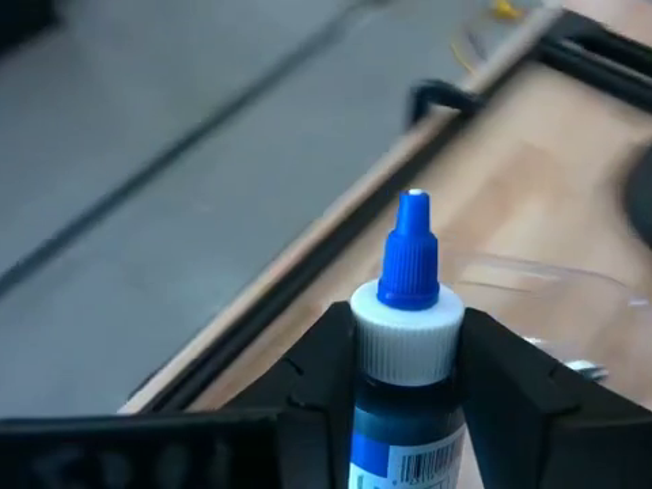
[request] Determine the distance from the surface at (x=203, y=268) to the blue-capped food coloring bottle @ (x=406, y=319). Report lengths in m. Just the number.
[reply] 1.340
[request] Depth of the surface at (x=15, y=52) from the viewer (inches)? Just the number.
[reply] 79.4
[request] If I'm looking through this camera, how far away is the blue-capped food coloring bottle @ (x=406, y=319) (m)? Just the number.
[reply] 0.091
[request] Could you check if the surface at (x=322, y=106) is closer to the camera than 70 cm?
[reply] no
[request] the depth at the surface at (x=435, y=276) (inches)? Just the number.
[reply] 3.8
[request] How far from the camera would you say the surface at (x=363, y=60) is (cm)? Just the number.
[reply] 170.6
